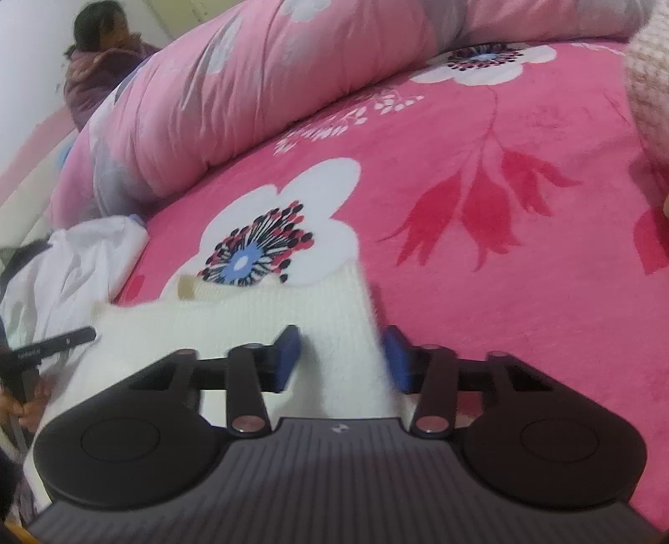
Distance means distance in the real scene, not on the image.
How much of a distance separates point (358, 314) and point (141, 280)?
373 mm

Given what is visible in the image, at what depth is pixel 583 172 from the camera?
0.559ft

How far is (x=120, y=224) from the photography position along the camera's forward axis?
445 mm

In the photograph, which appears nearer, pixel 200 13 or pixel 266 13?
pixel 266 13

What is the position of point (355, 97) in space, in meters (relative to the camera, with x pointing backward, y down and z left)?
(-0.417, -0.238, -0.022)

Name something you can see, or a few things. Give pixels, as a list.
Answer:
- person (105, 55)

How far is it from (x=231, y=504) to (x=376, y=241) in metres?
0.20

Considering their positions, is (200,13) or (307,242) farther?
(200,13)

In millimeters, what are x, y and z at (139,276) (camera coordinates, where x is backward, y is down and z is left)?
(-397, 25, 299)

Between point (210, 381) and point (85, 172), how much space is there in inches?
25.65

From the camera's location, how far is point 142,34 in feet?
4.50

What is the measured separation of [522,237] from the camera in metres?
0.17

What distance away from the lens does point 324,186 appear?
11.63 inches

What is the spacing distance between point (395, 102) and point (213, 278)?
0.975 ft

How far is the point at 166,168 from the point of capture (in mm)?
447

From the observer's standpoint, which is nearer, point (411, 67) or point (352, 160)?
point (352, 160)

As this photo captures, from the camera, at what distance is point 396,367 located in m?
0.10

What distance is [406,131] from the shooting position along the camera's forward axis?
300mm
